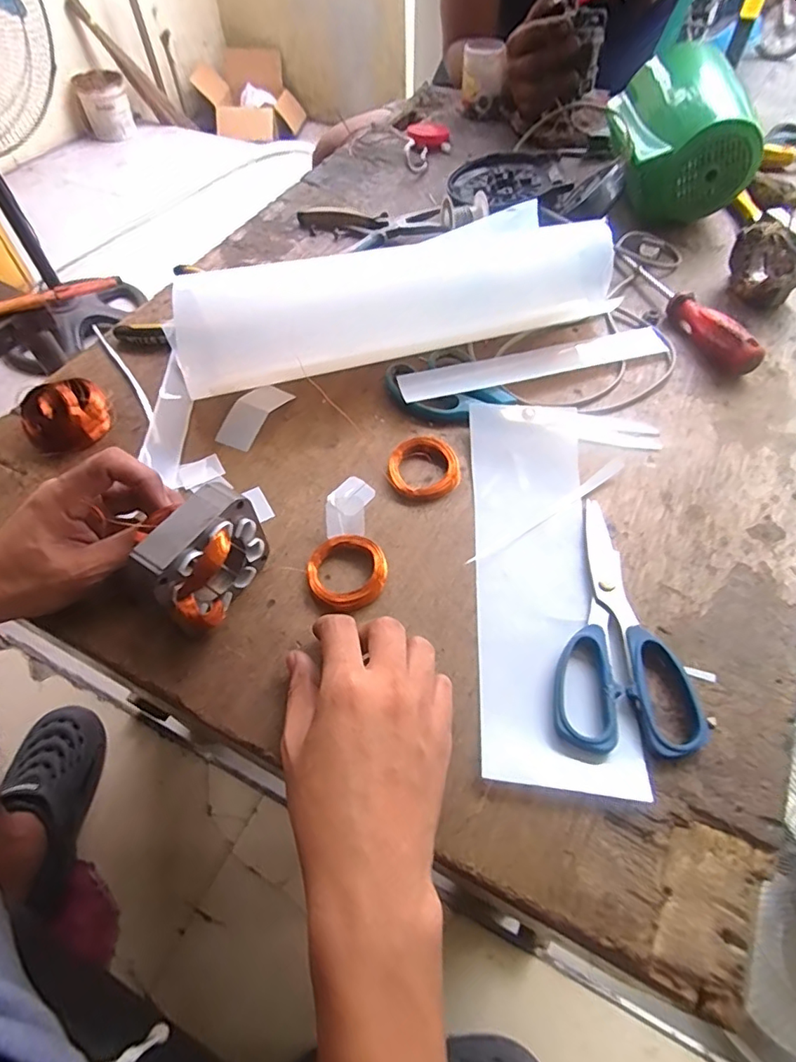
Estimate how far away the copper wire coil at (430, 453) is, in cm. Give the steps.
Edges: (386, 470), (461, 470)
Actual size parallel to the image plane ≈ 5.9 cm
Size in pixels = 461 − 386 = 75 px
Focal length ≈ 530 px
Distance = focal length × actual size ÷ size in pixels = 530 × 5.9 ÷ 75 = 41.7 cm
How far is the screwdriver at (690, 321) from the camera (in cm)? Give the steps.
Edges: (621, 249), (746, 375)
Actual size parallel to the image plane ≈ 17.2 cm
Size in pixels = √((746 − 621)² + (375 − 249)²) = 177 px
Distance = focal length × actual size ÷ size in pixels = 530 × 17.2 ÷ 177 = 51.5 cm
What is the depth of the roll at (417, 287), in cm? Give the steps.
Edges: (168, 341), (612, 247)
Actual size parallel to the image plane ≈ 40.6 cm
Size in pixels = √((612 − 168)² + (341 − 247)²) = 454 px
Distance = focal length × actual size ÷ size in pixels = 530 × 40.6 ÷ 454 = 47.4 cm
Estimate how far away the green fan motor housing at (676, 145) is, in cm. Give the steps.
Edges: (654, 56), (721, 210)
Actual size parallel to the image plane ≈ 19.2 cm
Size in pixels = √((721 − 654)² + (210 − 56)²) = 168 px
Distance = focal length × actual size ÷ size in pixels = 530 × 19.2 ÷ 168 = 60.6 cm
